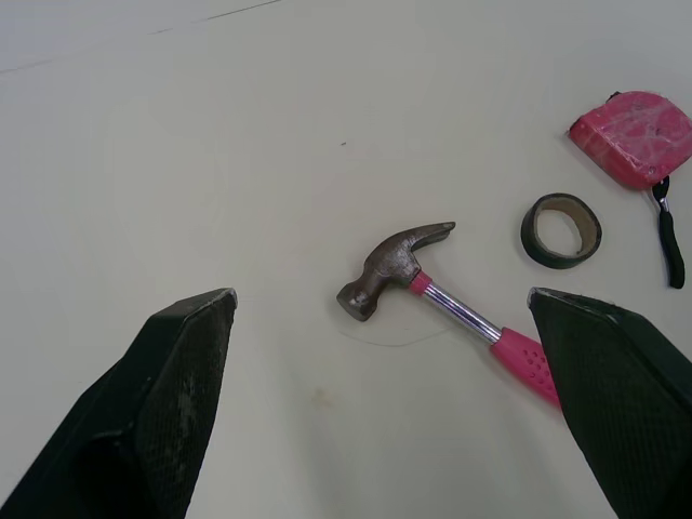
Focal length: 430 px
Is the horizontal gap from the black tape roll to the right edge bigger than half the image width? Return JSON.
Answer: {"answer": "no"}
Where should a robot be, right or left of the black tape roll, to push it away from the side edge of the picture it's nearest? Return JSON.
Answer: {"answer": "right"}
